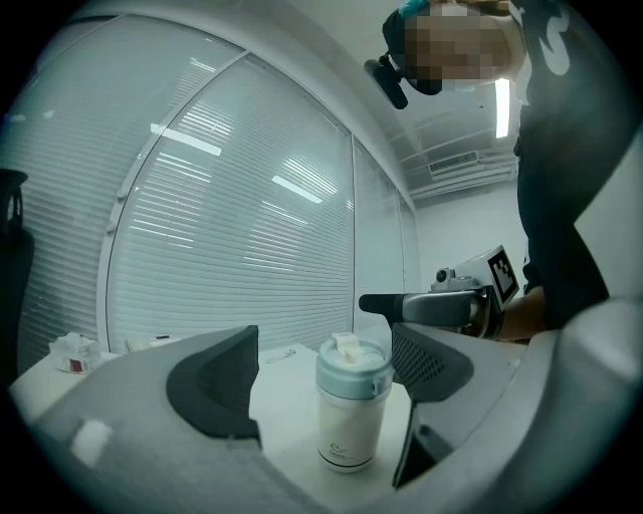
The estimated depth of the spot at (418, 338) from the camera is 6 cm.
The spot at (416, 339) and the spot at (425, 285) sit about 304 cm from each other.
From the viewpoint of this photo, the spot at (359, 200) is 112 cm away.
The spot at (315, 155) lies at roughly 83 cm from the camera.
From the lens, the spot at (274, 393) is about 27 cm away.
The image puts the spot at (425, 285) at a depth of 245 cm.
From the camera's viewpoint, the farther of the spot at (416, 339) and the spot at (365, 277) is the spot at (365, 277).
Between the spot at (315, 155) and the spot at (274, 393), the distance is 110 cm.
